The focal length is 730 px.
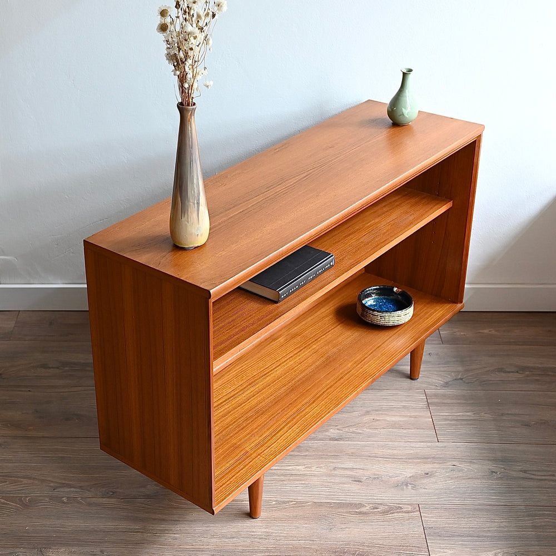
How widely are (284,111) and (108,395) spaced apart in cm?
115

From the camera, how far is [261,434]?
1.82 metres

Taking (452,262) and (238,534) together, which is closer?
(238,534)

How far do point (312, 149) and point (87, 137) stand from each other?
828 millimetres

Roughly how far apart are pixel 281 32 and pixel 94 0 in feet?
1.88

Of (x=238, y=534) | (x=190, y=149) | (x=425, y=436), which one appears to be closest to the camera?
(x=190, y=149)

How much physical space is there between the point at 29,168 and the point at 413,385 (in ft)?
4.87

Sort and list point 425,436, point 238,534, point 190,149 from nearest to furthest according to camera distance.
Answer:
point 190,149 → point 238,534 → point 425,436

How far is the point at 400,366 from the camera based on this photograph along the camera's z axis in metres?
2.50

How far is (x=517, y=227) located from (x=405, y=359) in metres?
0.66

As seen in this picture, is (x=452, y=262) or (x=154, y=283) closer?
(x=154, y=283)

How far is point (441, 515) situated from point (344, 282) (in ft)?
2.79

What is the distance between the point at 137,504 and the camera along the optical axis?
1.94 m

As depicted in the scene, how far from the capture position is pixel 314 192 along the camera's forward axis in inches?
70.9

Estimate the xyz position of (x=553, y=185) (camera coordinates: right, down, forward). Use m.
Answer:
(0.98, -0.33, 2.61)

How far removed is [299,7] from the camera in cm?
226

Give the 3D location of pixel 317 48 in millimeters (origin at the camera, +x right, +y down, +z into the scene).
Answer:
(125, -730, 2326)

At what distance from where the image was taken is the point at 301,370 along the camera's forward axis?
2.07 m

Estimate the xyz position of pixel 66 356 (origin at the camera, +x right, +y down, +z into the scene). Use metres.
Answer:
(-0.72, 0.27, 2.50)

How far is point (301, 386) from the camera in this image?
2004 millimetres

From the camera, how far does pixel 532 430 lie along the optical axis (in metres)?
2.23

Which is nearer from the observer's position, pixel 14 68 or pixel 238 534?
pixel 238 534

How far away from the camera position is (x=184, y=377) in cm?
153
